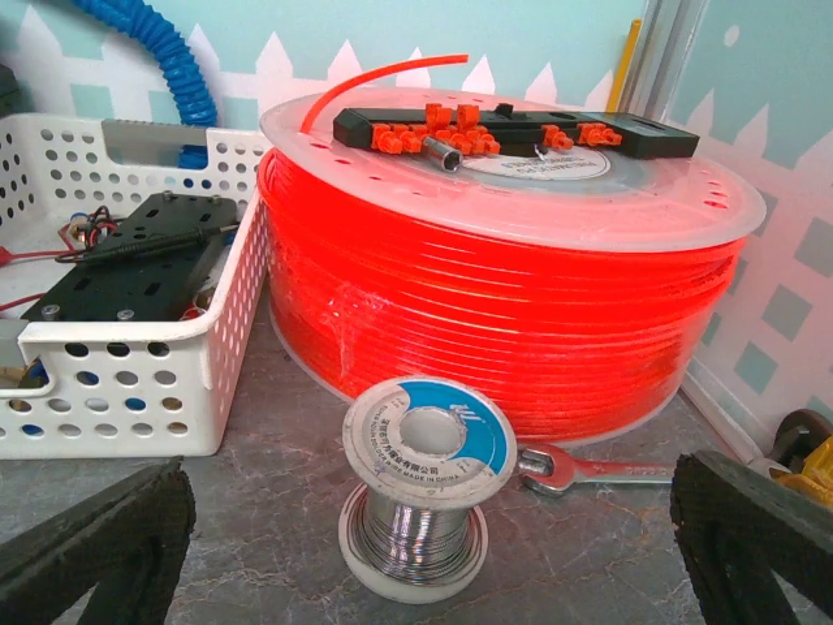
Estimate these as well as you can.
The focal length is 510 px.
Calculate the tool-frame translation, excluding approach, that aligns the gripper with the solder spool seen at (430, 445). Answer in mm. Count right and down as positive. (4, 52)
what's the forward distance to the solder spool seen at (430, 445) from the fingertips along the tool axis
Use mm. 69
